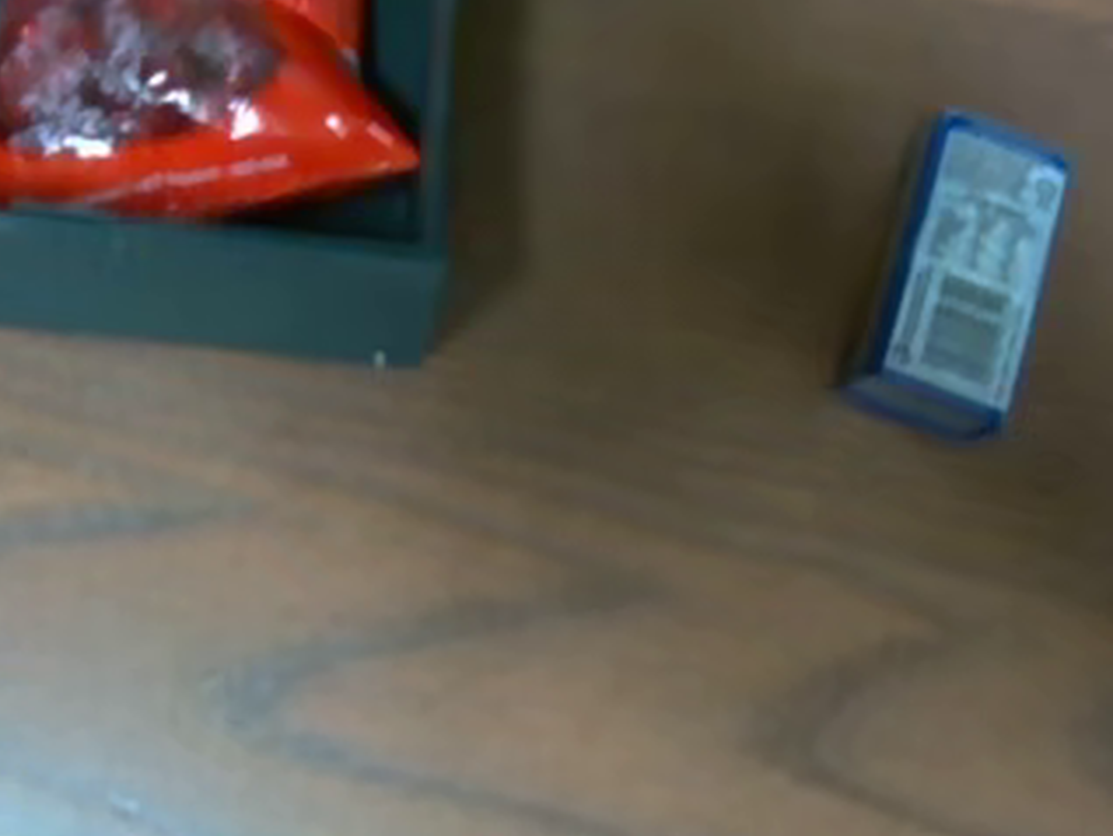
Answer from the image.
Q: Can you estimate how wide the small blue box at (939, 358) actually is? No need to be exact. Use a full sentence.
A: The breadth of the small blue box at (939, 358) is about 0.04 meters.
Q: What would the small blue box at (939, 358) measure tip to tip? No need to be exact. Use a full sentence.
A: At its longest, the small blue box at (939, 358) measures roughly 0.08 meters.
Q: Please report the distance between the lens and the small blue box at (939, 358). No need to be exact. Use a full sentence.
A: The range from the camera to the small blue box at (939, 358) is 0.29 meters.
